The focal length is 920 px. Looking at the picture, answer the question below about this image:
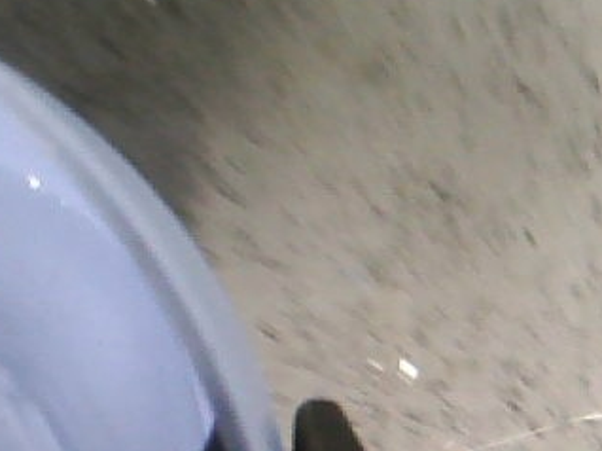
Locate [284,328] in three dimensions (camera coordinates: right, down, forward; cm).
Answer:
(-0.3, 2.2, 19.6)

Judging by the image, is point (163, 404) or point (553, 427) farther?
point (553, 427)

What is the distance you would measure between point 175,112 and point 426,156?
0.179ft

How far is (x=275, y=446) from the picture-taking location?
0.103 metres

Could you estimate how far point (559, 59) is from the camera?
0.191m

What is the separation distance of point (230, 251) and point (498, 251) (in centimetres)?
5.6

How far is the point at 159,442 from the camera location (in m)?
0.144

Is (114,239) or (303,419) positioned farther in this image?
(114,239)

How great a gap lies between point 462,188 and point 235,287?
0.171 feet

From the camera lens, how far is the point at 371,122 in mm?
195

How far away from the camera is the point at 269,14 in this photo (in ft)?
0.646

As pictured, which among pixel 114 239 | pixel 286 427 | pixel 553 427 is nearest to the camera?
pixel 286 427

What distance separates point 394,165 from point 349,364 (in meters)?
0.043

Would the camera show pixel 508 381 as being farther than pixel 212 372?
Yes

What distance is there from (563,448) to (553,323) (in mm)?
26

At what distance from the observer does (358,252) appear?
7.69 inches

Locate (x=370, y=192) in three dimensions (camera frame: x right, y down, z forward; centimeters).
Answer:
(1.5, -0.7, 19.5)

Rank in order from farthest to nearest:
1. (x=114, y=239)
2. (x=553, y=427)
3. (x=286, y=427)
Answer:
(x=553, y=427) > (x=114, y=239) > (x=286, y=427)

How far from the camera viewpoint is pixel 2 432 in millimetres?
154

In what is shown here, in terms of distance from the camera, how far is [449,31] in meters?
0.193

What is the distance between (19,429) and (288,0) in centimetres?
10.2

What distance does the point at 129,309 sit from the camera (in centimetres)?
14.3

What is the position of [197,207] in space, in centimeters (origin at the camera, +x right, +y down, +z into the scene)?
(-2.2, -0.4, 19.8)
